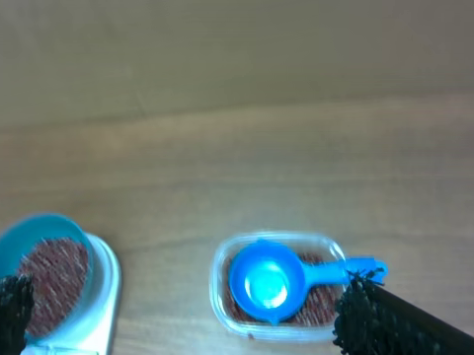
> Vertical misalignment, gripper frame, to the scale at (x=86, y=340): how much and which way? [centimetres] Roughly is fine. Number only. Use signs: + is down.
+31
> What is the remaining forward travel for the fingers to reach the blue bowl at (x=46, y=226)? [centimetres] Roughly is fine. Number only.
31
> Which direction and how far sideways to align the fingertips with the small blue plastic scoop? [centimetres] Roughly is fine. Number only. Count right as positive.
+10
> Would you say the scale is left or right of the gripper?
left
> How big is the sideways gap from the hand to the blue bowl at (x=46, y=226), and which way? [centimetres] Roughly is fine. Number only. Count right as positive.
-21
> Looking down the gripper's axis, how far ahead of the tips is the scale? [centimetres] Roughly is fine. Number only.
23
> Determine the axial distance between the fingertips and the small blue plastic scoop. [centimetres] Roughly is fine. Number only.
24
